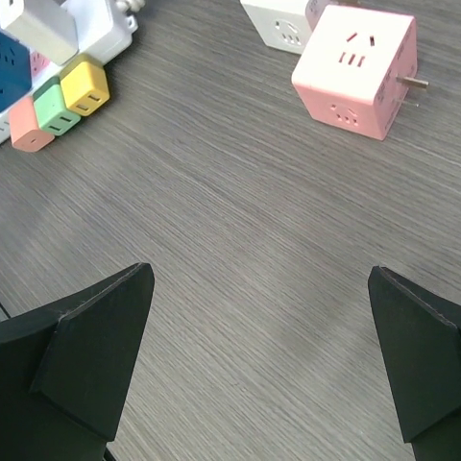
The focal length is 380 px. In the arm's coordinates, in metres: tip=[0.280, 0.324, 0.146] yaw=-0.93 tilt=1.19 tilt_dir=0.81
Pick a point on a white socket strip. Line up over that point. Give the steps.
White socket strip: pixel (105, 29)
Where the gripper would land: (333, 303)
Error right in the picture ~ -0.191 m
Error up in the picture ~ 0.254 m
Picture right, in the arm's axes = (cos(yaw), sin(yaw)) = (cos(-0.93), sin(-0.93)) = (0.598, -0.802)
Picture up, in the arm's axes = (-sin(yaw), cos(yaw)) = (0.802, 0.598)
Move = error right * picture right + error up * picture up = -0.191 * (0.598, -0.802) + 0.254 * (0.802, 0.598) = (0.089, 0.305) m
New position = tip + move = (0.280, 0.324) + (0.089, 0.305) = (0.369, 0.629) m
Distance to move = sqrt(0.089**2 + 0.305**2) = 0.318 m
Lined up already (within 0.02 m)? 0.318 >= 0.02, so no
